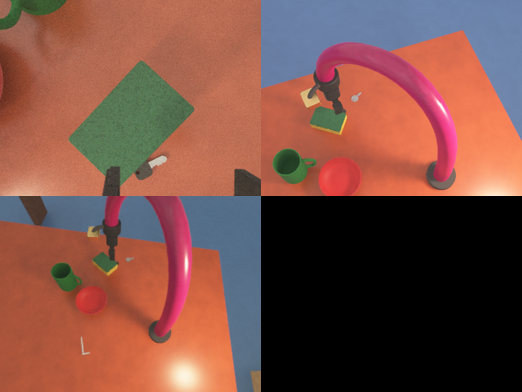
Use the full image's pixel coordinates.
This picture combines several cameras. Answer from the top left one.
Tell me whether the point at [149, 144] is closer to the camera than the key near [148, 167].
yes

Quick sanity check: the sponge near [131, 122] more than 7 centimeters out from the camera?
yes

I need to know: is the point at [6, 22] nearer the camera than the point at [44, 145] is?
yes

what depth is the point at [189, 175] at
19.1 centimeters

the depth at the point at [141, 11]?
18.8 centimeters

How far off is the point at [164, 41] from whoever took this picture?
18.9 centimeters

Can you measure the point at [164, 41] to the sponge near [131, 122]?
9.8 centimeters

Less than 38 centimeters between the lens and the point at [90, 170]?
yes

